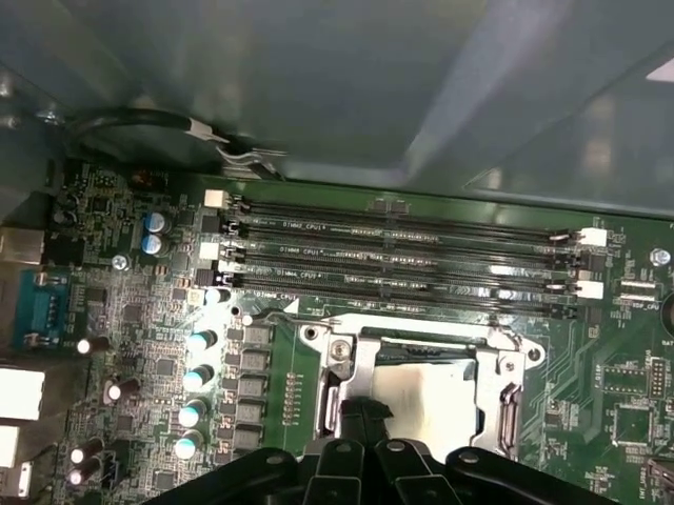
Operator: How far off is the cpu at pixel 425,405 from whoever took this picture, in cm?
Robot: It's about 16.5 centimetres away.
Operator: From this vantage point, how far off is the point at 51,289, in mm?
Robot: Depth: 170 millimetres.
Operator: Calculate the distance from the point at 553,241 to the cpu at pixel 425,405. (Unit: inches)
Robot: About 3.4 inches apart.
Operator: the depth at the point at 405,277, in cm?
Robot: 17.4 centimetres.
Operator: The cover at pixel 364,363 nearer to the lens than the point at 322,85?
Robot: No
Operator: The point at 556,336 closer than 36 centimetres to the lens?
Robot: Yes
